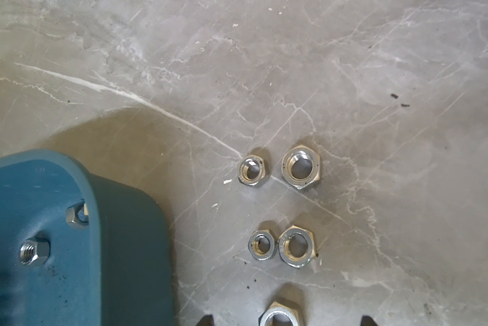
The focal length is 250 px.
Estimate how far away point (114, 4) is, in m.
0.232
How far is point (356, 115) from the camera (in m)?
0.162
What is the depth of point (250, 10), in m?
0.195
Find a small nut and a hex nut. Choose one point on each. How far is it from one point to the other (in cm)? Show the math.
Small nut: at (295, 261), depth ≈ 14.6 cm
Hex nut: at (258, 252), depth ≈ 15.7 cm
Difference across the image ≈ 2.3 cm
Depth difference = 15.7 − 14.6 = 1.1 cm
Straight-line distance = √(difference across the image² + depth difference²) = √(2.3² + 1.1²) = 2.5 cm
